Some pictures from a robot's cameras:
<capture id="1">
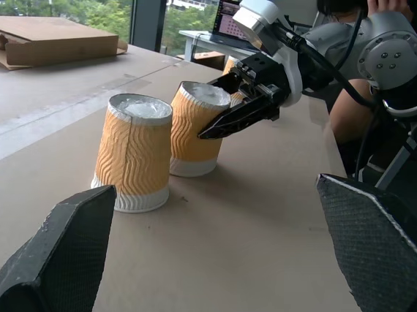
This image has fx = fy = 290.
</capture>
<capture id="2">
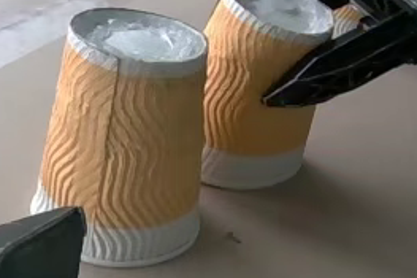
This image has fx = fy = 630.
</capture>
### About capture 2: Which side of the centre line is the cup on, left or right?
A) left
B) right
A)

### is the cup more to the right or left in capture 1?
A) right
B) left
B)

